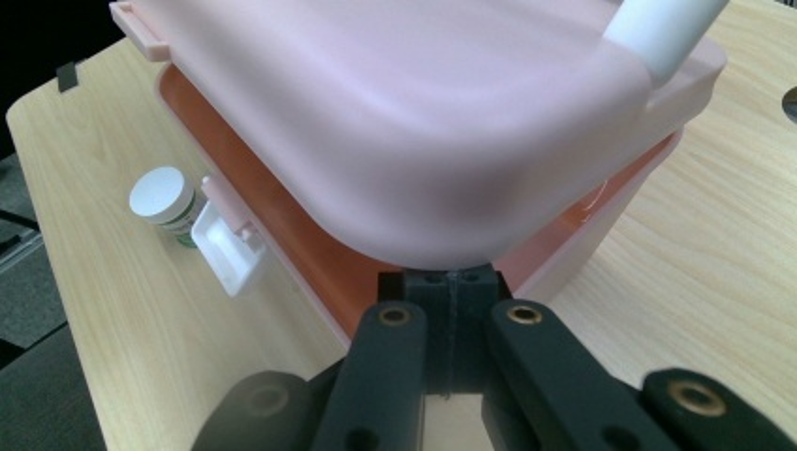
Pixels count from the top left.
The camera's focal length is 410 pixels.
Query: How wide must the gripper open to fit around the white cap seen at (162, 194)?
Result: Approx. 3.7 cm
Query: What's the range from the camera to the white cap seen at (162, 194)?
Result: Approx. 27.6 cm
